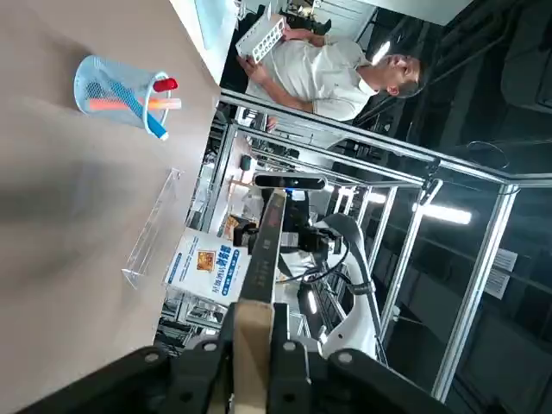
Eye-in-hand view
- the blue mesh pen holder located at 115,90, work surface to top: 4.0 inches
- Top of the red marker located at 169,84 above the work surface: 5.0 inches
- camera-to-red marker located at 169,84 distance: 17.1 inches
